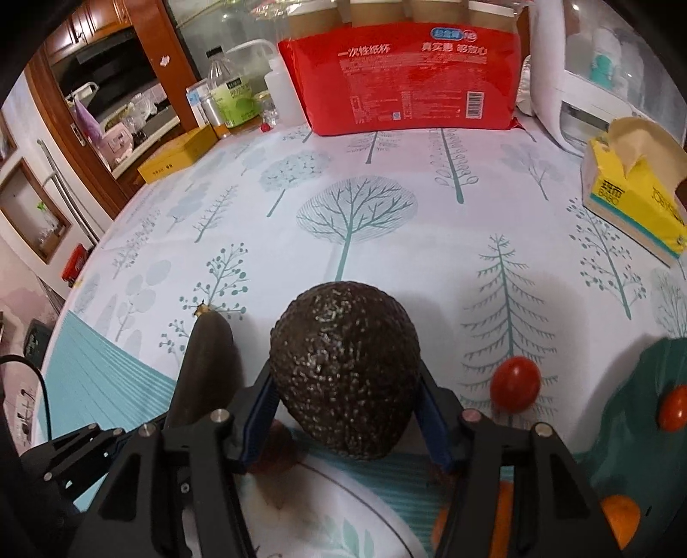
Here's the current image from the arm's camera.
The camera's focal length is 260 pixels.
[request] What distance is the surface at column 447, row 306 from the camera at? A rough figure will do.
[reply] About 146 mm
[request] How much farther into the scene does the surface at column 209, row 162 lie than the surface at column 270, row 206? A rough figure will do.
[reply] About 127 mm
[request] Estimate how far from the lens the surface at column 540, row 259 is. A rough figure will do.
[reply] About 146 mm
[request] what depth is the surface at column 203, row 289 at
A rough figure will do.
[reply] About 196 mm
